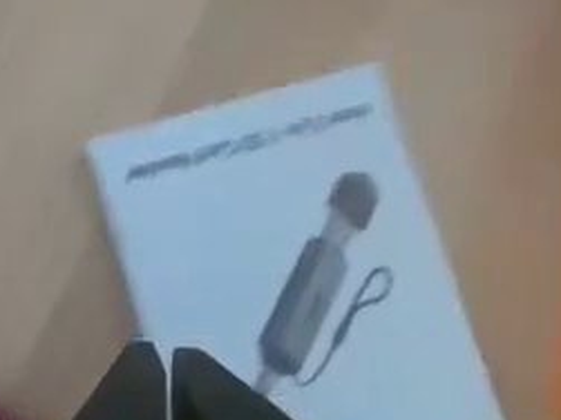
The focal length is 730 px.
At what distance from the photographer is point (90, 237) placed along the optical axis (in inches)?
7.89

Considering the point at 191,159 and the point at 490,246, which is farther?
the point at 490,246

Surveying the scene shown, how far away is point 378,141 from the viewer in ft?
0.69

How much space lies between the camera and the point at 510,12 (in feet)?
0.82

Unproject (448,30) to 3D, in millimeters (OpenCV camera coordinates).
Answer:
(48, -54, 243)

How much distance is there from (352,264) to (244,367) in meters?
0.04

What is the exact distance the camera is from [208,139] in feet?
0.66

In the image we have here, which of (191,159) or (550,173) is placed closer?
(191,159)

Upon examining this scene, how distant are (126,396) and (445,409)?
133 mm

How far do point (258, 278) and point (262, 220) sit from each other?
16mm

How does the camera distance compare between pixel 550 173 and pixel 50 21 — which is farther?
pixel 550 173

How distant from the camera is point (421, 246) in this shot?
0.21 meters

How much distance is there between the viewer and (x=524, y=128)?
241 millimetres

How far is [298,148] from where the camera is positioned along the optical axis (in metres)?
0.21

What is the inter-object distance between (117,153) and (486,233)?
0.11 metres

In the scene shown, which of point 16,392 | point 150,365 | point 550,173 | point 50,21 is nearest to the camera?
point 150,365

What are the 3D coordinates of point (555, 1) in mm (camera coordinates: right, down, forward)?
(81, -63, 254)

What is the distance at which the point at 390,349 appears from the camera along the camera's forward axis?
19.8cm

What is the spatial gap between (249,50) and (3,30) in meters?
0.07

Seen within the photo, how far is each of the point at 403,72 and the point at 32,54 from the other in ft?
0.36

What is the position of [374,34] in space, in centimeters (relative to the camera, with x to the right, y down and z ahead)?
(2.6, -5.2, 23.7)

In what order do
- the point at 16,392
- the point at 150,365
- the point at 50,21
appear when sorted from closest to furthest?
1. the point at 150,365
2. the point at 16,392
3. the point at 50,21

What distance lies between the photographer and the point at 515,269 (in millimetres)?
230
